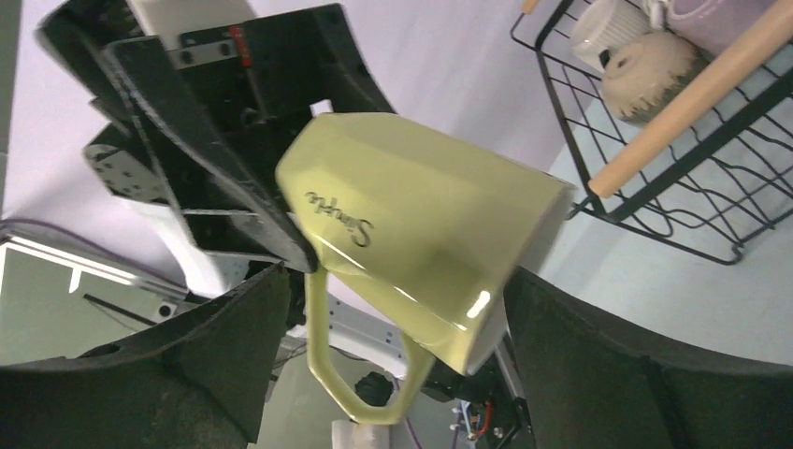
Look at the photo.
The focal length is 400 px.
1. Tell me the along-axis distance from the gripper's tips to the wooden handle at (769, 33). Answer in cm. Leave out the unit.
12.8
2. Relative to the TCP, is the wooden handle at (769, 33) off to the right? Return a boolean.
true
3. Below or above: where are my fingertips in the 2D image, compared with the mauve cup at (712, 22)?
below
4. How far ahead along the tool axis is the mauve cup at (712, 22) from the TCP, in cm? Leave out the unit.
31.7
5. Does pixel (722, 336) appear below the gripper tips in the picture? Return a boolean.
true
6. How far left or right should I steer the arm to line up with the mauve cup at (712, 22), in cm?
30.7 right
